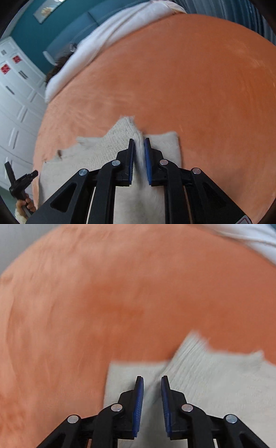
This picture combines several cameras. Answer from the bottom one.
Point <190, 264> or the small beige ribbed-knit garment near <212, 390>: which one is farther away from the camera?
Point <190, 264>.

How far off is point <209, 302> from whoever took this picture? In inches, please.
~8.5in.

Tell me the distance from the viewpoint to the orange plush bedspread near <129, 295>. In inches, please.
~8.0in.

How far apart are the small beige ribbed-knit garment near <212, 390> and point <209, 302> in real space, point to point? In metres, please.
~0.145m.

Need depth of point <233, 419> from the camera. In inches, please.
~2.2in.

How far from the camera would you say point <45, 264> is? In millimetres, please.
~234mm.

